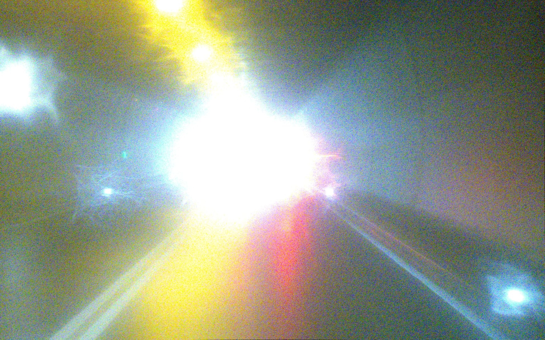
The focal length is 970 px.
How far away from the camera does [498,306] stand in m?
9.40

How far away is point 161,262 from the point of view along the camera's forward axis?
42.5 ft

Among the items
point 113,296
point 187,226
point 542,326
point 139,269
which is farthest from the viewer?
point 187,226

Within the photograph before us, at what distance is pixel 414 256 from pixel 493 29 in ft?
13.3

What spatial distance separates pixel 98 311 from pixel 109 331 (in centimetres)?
101

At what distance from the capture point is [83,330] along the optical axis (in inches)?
314

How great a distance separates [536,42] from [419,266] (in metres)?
3.45

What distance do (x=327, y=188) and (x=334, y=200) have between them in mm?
400

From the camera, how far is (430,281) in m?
11.2

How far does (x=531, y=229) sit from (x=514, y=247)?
1.27 ft

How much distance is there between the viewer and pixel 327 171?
26665mm

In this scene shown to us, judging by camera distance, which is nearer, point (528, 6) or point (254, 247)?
point (528, 6)

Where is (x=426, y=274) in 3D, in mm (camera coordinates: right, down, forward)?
(1888, 1298, 11769)

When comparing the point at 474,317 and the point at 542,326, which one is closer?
the point at 542,326

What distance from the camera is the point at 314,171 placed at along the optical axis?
26723 millimetres

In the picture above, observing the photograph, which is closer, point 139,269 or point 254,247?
point 139,269

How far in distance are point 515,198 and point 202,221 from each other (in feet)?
27.6

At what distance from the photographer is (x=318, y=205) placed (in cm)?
2692

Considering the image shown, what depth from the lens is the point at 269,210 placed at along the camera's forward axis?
2672 cm

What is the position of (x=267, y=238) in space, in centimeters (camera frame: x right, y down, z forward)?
(-9, 196, 2672)

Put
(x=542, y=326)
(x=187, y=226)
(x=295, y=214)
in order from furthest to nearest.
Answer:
(x=295, y=214)
(x=187, y=226)
(x=542, y=326)

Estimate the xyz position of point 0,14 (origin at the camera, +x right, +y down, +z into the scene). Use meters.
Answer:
(-6.19, -3.46, 22.29)

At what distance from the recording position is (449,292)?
10.2 meters
